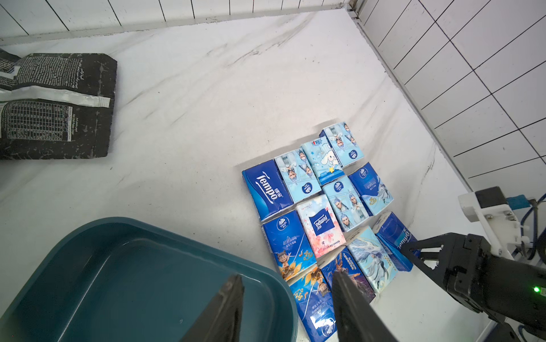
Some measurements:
<question>Please estimate how far the dark teal storage box located at (133, 281) lies from the dark blue packet located at (395, 240). I need it in inches.</question>
<answer>Roughly 14.0 inches.</answer>
<question>If I drew a straight line from the spot at (95, 101) to the spot at (191, 259), how long would it be, in inches?</question>
<answer>That's roughly 9.8 inches.</answer>
<question>how far away is the dark blue packet located at (395, 240) from the camera in this shot
I need it in inches.</question>
<answer>The dark blue packet located at (395, 240) sits about 11.6 inches away.</answer>
<question>Which of the spot at (495, 43) and the dark teal storage box located at (133, 281) is at the front, depth-wise?</question>
<answer>I'd say the dark teal storage box located at (133, 281).</answer>
<question>the depth at the spot at (377, 327), in inches?</question>
<answer>Close to 2.5 inches.</answer>
